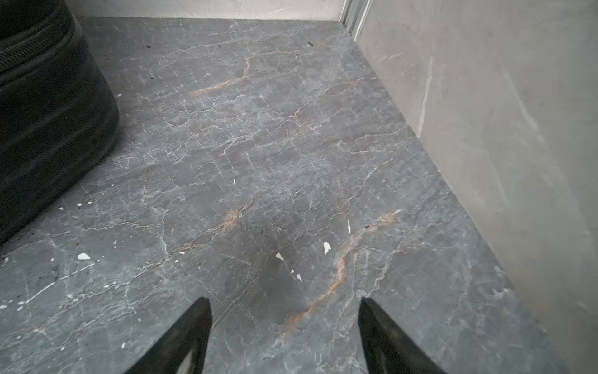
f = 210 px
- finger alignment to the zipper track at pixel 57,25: Left: 16 centimeters / up: 12 centimeters.
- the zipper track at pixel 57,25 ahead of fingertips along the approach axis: 10 centimeters.
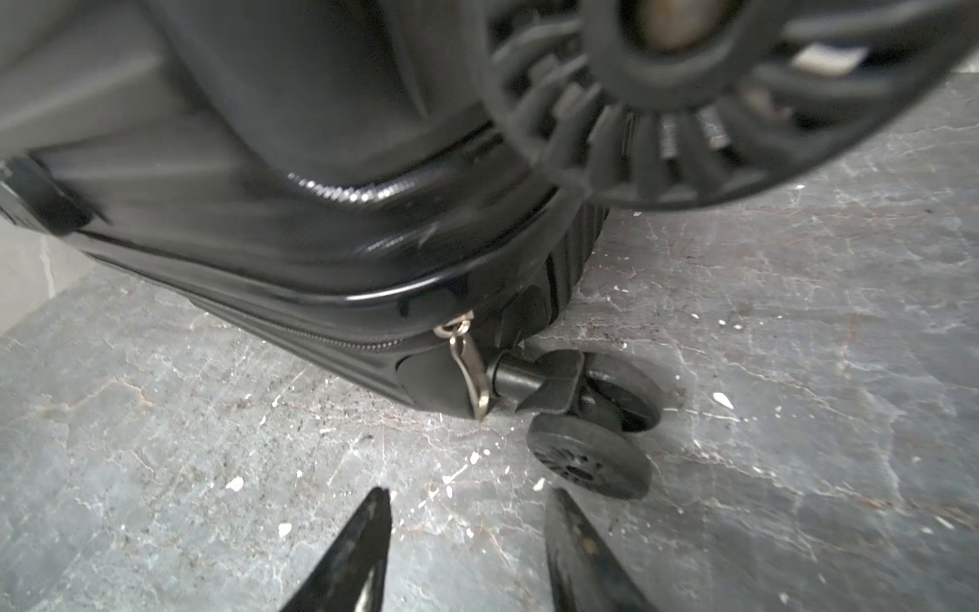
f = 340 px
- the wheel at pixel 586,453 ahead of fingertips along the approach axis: 3 centimeters.
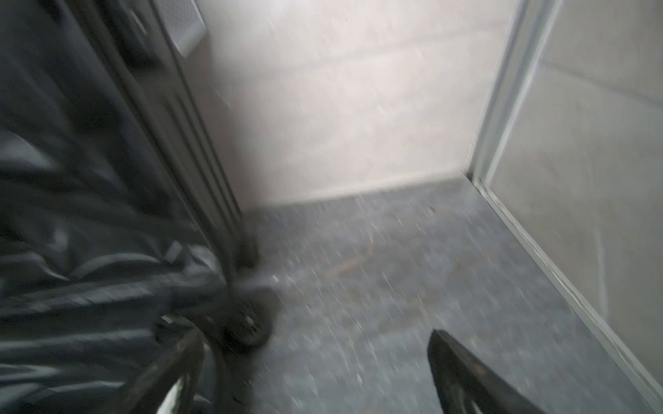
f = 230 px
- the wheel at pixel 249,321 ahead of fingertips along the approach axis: 14 centimeters.
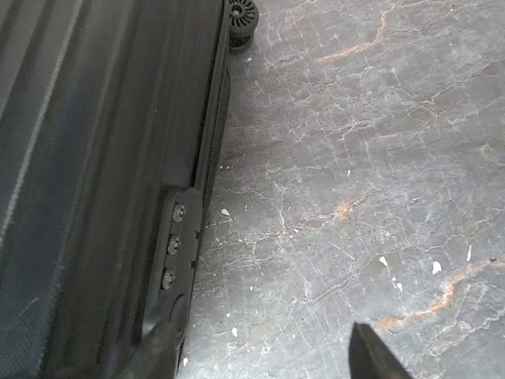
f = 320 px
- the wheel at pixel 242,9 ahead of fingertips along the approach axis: 37 centimeters.
